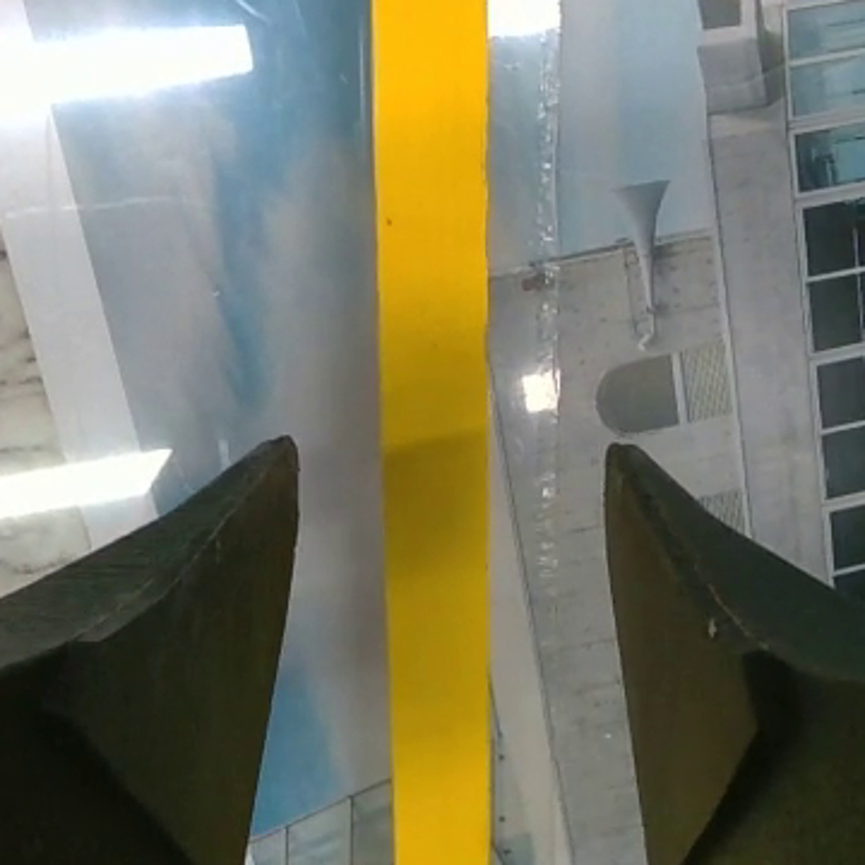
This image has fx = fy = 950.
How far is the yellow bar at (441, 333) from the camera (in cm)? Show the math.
Real size ≈ 1.9 cm
Opposite edges: (380, 334), (485, 333)
Size in pixels = sqrt((485 - 380)^2 + (334 - 333)^2) = 105 px
Distance from the camera = focal length * real size / size in pixels = 950 * 1.9 / 105 = 17.2 cm
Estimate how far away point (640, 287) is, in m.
0.201
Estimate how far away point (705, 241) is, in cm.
20.2
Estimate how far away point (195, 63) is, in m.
0.178
